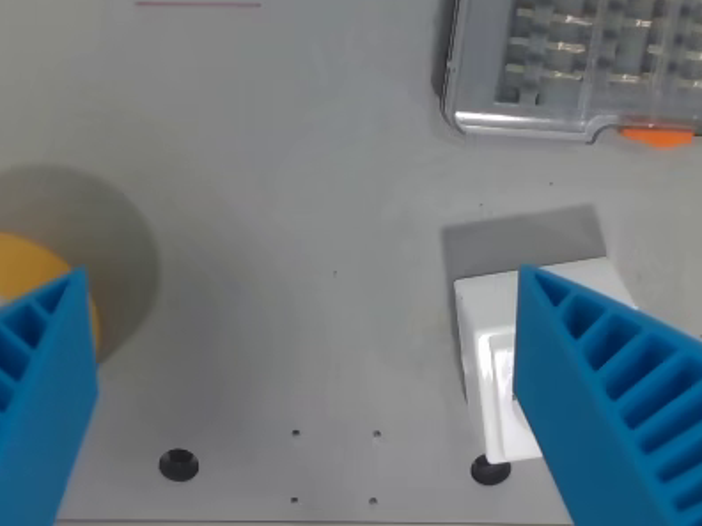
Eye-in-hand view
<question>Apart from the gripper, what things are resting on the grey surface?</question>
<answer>A clear case, a white block-like item and a yellow-orange object</answer>
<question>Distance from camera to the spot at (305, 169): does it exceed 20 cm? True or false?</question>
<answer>true</answer>
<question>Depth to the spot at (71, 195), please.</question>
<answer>approximately 42.1 cm</answer>
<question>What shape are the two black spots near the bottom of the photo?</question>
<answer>They are round, like small dark circles.</answer>
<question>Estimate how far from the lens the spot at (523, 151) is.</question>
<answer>approximately 42.4 cm</answer>
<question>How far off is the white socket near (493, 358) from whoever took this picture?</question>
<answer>approximately 40.5 cm</answer>
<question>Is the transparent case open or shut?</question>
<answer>Shut</answer>
